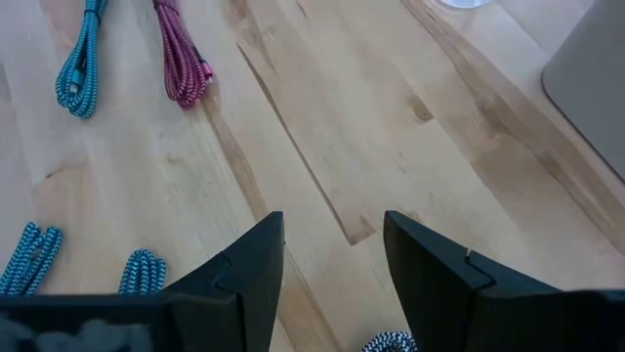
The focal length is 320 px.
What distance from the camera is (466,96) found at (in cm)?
20.6

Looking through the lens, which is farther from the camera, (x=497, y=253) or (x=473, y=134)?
(x=473, y=134)

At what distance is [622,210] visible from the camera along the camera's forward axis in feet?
0.59

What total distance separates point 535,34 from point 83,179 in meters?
0.32

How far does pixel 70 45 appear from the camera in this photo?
0.25 meters

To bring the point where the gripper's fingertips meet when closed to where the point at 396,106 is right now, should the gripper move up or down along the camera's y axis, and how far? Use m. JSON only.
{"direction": "up", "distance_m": 0.063}

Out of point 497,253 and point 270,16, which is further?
point 270,16

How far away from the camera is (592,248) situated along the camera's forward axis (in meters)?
0.17

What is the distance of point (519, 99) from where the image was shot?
0.664 feet

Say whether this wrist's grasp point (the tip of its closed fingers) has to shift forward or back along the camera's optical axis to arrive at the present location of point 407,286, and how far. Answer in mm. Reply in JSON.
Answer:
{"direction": "back", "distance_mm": 20}

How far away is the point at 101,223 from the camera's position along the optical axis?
0.21 meters

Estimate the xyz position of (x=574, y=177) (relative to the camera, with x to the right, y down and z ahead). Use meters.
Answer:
(0.156, 0.002, 0.186)

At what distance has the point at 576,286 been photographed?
17.0cm

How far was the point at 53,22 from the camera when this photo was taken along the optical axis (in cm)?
26.2

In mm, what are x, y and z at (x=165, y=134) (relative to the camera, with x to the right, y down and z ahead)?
(-101, -28, 220)

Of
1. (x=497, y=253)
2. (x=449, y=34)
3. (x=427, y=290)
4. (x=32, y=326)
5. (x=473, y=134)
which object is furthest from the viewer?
(x=449, y=34)

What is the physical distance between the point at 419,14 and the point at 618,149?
14.5cm

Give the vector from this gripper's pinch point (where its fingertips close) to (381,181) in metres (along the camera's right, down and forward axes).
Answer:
(0.033, -0.014, 0.087)

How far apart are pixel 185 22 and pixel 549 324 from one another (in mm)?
279

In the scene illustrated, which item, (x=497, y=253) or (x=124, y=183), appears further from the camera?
(x=124, y=183)

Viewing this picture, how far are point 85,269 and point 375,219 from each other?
184mm

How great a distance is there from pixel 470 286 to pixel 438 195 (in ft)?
0.45

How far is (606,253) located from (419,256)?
6.51 inches

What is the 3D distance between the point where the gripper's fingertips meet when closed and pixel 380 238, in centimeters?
8.5

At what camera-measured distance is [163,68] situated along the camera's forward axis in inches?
9.30

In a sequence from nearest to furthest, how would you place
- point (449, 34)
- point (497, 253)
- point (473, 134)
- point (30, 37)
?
point (497, 253)
point (473, 134)
point (449, 34)
point (30, 37)

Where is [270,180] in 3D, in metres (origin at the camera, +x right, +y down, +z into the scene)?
(-0.026, 0.004, 0.203)
